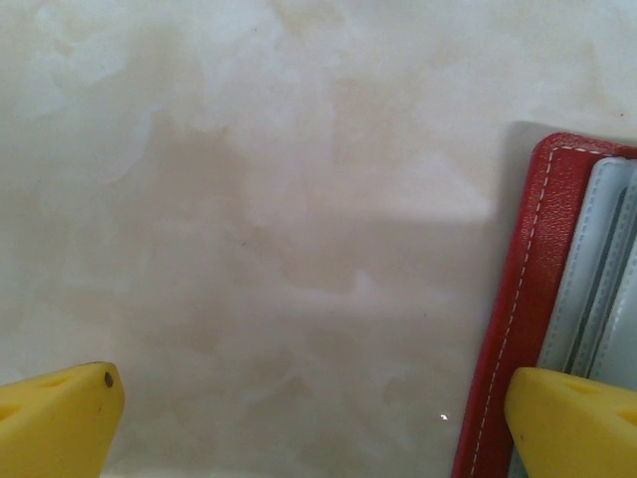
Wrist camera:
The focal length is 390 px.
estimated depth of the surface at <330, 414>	0.099 m
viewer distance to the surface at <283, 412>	0.099 m
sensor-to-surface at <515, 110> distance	0.095 m
